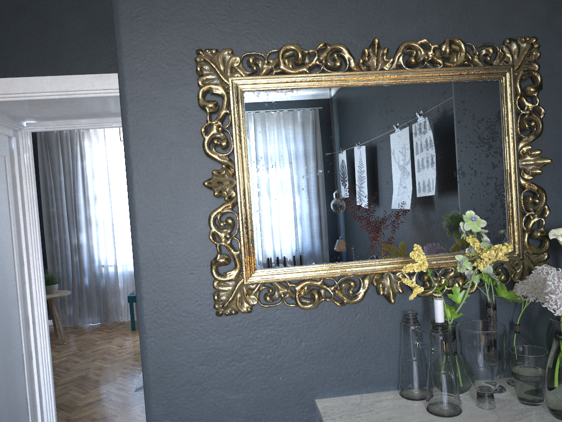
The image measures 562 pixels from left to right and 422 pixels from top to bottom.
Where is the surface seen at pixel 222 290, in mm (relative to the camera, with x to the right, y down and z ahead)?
(-170, 210, 1416)

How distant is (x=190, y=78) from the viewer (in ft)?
4.64

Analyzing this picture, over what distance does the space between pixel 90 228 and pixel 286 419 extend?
6114 mm

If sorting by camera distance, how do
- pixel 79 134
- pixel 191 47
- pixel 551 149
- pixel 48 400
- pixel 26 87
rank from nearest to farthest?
1. pixel 191 47
2. pixel 551 149
3. pixel 26 87
4. pixel 48 400
5. pixel 79 134

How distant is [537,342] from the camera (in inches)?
61.1

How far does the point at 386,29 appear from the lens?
4.82 feet

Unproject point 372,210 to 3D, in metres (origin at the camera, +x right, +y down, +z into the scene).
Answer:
(0.28, -0.02, 1.46)

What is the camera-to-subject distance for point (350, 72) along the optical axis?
1.43 m

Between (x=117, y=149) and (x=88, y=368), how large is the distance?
3.18 m

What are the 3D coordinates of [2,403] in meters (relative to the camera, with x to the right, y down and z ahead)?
(-1.64, 1.08, 2.86)

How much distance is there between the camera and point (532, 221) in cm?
150

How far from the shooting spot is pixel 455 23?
1491mm

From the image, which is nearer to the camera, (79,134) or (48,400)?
(48,400)

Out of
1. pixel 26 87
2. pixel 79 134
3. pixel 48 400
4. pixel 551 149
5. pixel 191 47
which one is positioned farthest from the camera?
pixel 79 134

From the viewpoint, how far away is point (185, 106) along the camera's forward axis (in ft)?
4.64

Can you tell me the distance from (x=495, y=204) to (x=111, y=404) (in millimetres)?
3614

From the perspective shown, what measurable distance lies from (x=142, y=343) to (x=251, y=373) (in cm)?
33

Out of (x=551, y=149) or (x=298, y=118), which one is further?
(x=551, y=149)

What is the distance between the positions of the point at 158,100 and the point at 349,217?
2.15 ft

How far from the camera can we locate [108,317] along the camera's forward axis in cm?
696

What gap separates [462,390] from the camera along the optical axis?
1.42 meters

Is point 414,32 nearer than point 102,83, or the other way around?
point 414,32

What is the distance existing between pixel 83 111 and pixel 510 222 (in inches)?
103
